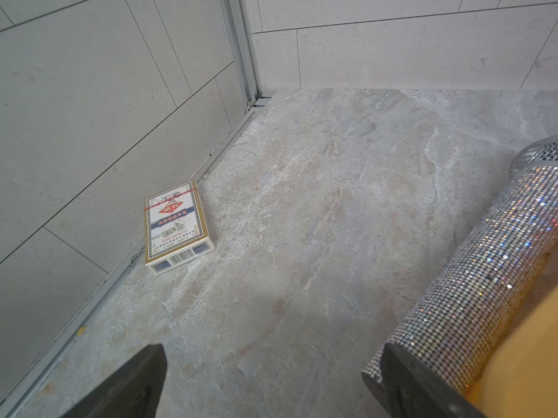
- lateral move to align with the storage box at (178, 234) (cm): left: 9
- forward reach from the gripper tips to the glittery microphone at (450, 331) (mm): 19
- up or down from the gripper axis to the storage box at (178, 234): down
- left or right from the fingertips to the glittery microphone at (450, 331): right
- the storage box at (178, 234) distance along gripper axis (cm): 13
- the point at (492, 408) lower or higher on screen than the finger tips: lower
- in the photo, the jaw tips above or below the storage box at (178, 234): below
